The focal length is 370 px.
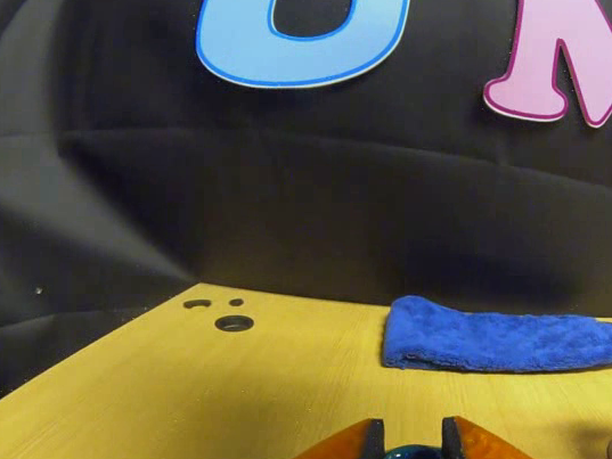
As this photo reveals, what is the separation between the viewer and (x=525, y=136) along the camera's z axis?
38.6cm

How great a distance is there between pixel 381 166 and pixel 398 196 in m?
0.050

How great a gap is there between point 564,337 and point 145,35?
0.768 metres

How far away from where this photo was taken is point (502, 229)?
443 mm

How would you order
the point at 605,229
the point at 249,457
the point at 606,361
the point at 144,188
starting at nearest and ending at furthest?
the point at 249,457
the point at 606,361
the point at 605,229
the point at 144,188

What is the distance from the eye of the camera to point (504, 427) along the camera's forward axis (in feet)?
0.797

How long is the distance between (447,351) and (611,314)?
1.161 feet

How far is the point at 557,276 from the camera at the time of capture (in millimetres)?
446

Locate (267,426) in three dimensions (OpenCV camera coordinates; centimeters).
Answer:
(-4.4, 18.3, 27.0)

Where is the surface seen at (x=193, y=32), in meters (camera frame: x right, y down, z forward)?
(-0.182, -0.308, 0.431)

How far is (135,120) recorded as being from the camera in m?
0.503

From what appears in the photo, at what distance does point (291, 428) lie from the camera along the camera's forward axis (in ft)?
0.880

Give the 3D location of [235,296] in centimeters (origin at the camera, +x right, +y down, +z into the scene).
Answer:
(-12.0, 12.1, 59.4)

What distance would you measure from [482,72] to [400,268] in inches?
12.74

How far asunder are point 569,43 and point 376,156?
12.30 inches

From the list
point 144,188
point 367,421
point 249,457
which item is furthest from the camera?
point 144,188

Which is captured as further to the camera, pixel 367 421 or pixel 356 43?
pixel 356 43

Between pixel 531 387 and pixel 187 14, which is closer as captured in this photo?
pixel 531 387

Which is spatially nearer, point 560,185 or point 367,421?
point 367,421

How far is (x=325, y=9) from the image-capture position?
0.387 m

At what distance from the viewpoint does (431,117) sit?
0.413 m

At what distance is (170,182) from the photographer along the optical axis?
0.542 metres

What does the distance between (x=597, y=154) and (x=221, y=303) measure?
600mm
